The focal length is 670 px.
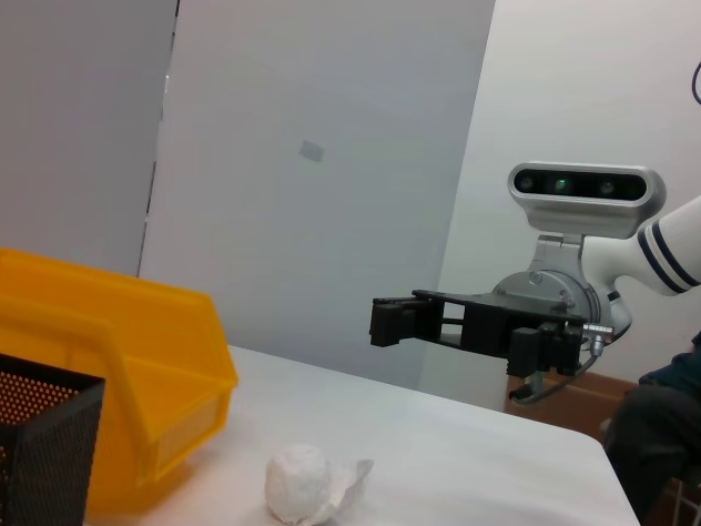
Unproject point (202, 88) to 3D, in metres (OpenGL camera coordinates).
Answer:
(-0.192, 0.227, -0.883)

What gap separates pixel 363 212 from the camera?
0.898 meters

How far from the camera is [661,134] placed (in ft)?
8.144

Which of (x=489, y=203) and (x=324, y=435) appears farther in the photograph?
(x=489, y=203)

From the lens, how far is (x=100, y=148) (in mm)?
767

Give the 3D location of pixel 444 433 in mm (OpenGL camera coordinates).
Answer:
(92, -167, -664)

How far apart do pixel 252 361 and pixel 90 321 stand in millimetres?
417

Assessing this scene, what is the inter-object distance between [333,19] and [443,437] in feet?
1.791

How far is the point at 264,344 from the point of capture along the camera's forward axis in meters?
0.908

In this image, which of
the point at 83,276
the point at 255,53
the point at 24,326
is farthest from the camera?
the point at 255,53

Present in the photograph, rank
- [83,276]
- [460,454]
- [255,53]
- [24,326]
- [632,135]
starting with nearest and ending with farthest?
1. [24,326]
2. [83,276]
3. [460,454]
4. [255,53]
5. [632,135]

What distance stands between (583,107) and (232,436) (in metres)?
2.254

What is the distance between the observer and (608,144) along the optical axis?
249.4 cm

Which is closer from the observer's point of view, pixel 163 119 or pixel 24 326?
pixel 24 326

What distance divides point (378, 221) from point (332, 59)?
0.718 ft

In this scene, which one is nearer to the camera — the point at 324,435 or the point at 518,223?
the point at 324,435

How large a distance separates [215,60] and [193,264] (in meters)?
0.268

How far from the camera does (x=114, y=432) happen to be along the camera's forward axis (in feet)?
1.269

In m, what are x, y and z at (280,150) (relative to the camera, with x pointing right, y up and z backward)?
(-0.093, 0.149, -0.891)

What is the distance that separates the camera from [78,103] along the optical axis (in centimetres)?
71.4

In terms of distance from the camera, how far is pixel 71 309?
1.736 feet

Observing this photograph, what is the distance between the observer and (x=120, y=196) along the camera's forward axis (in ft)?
2.707

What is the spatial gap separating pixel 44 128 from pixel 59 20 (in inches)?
4.14
